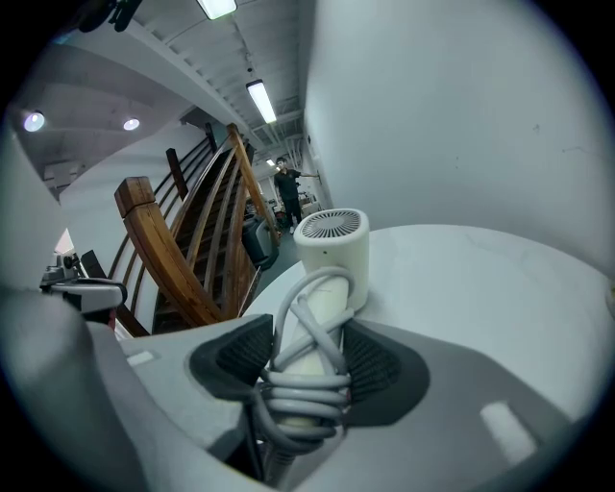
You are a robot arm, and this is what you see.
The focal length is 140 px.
the point at x=202, y=194 observed depth (m):
2.50
the point at x=402, y=308 observed depth (m):
0.16
the point at x=248, y=220 observed depth (m):
2.01
the point at x=190, y=186 observed depth (m):
2.58
the point at x=390, y=278 observed depth (m):
0.22
